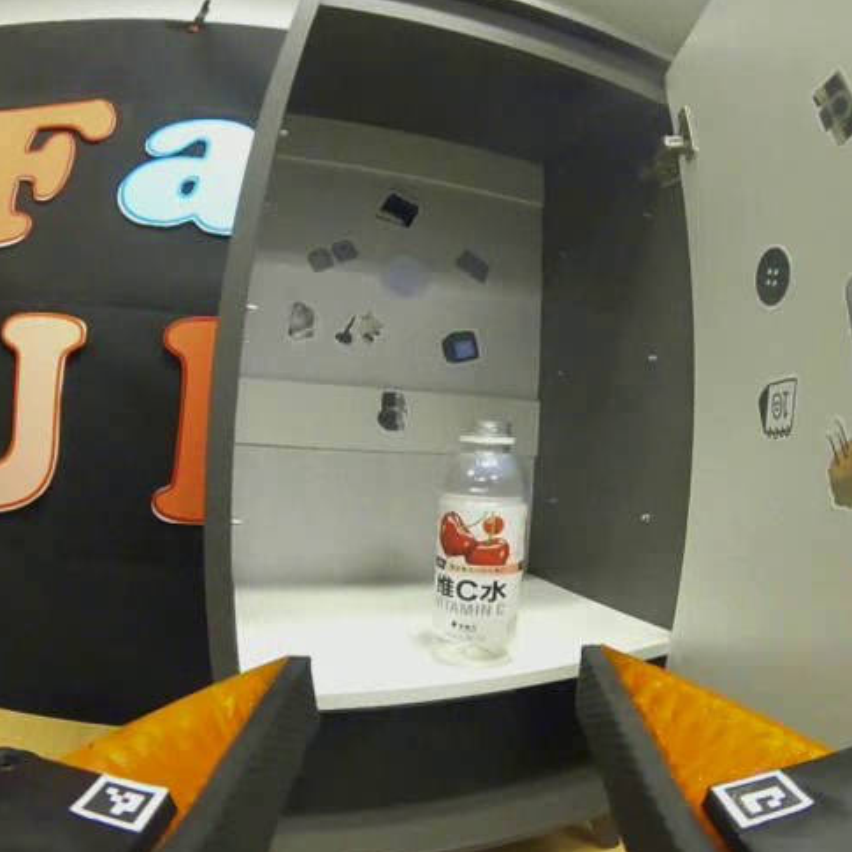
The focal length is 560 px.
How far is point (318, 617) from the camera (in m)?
0.468
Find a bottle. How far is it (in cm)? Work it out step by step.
Pixel: (489, 489)
Edge pixels: (434, 539), (525, 545)
Size in the image = √((525 − 434)² + (545 − 539)²) = 91 px
Physical size ≈ 6.2 cm
Depth = focal length × physical size / size in the image = 560 × 6.2 / 91 = 38.2 cm
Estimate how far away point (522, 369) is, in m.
0.691
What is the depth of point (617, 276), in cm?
54.9
